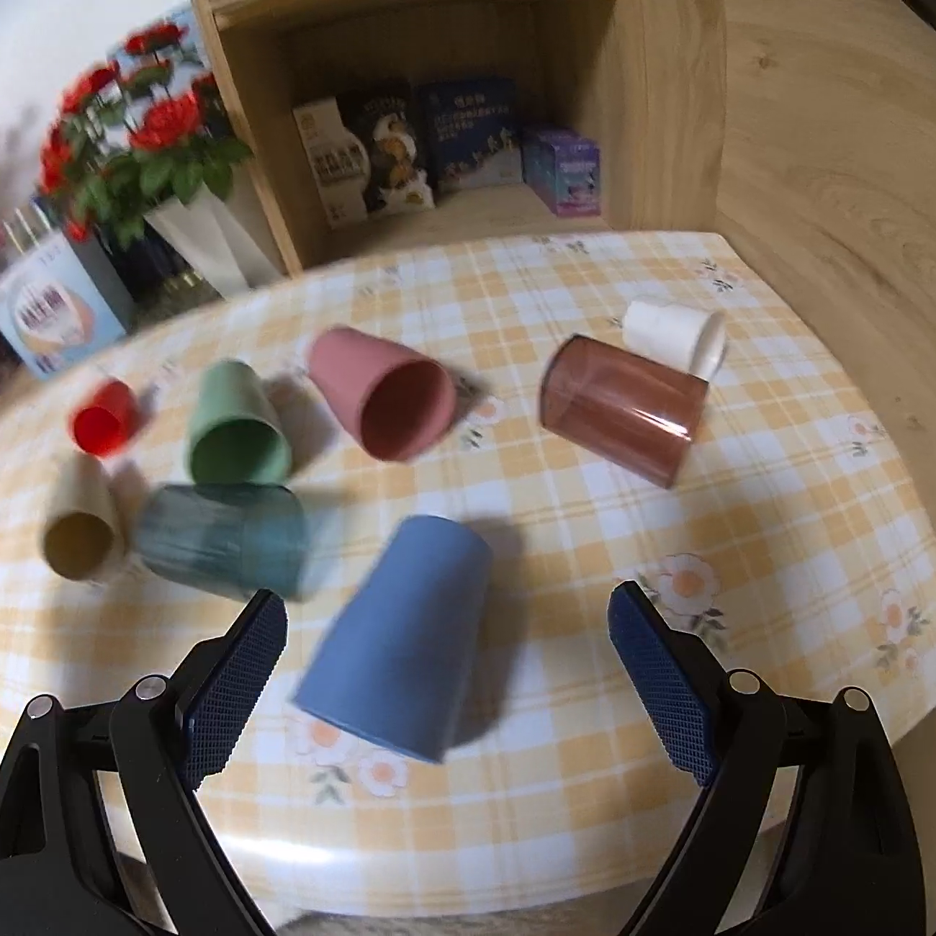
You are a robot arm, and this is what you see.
Which of the two gets the smaller horizontal pixel coordinate, the teal cup at 236,443 or the beige cup at 84,547?
Answer: The beige cup.
If I poke the left side of the red cup at 104,424, as seen in the image, does it move closer to the blue cup at 388,677?
Answer: Yes.
If someone looked at this image through the back of the sheet, on which side of the beige cup at 84,547 would they see the teal cup at 236,443, right or left?
Answer: Left.
A sideways reach starts at the pink cup at 388,394 and ends at the red cup at 104,424. Which image direction is that, right or left?
Answer: Left.
If a reach ended at the pink cup at 388,394 instead of the white cup at 676,336, which way must the arm go to fix it, right or left?
Answer: Right.
